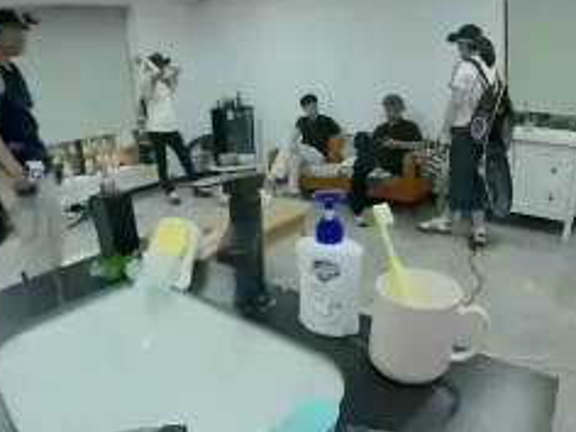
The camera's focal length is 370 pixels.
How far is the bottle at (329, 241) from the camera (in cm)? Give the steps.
True span ≈ 16.1 cm
Edges: (329, 191), (329, 335)
Span in pixels = 335 − 191 = 144 px
Depth = focal length × true span ÷ span in pixels = 370 × 16.1 ÷ 144 = 41.4 cm
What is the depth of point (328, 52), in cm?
369.7
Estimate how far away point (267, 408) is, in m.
0.332
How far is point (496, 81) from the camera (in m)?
2.013
